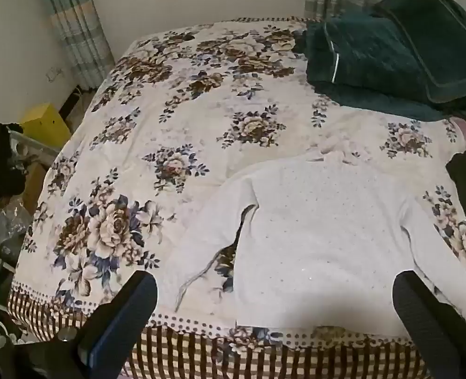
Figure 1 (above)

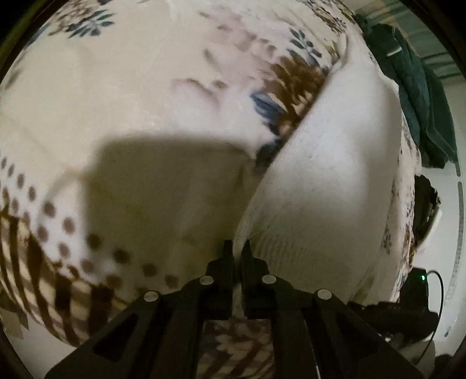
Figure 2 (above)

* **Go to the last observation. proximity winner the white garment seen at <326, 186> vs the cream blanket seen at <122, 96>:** the cream blanket
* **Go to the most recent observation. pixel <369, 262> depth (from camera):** 213 mm
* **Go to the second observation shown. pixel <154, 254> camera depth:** 100 mm
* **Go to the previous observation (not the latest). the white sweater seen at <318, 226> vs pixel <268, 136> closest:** the white sweater seen at <318, 226>
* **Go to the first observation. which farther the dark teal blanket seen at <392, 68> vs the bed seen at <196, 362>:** the dark teal blanket
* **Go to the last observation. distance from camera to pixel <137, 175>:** 96 mm
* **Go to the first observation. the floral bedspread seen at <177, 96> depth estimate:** 1169 mm
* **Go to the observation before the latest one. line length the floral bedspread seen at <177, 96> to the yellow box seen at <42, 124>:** 1068 mm
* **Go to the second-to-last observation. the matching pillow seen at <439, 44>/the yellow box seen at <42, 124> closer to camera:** the matching pillow
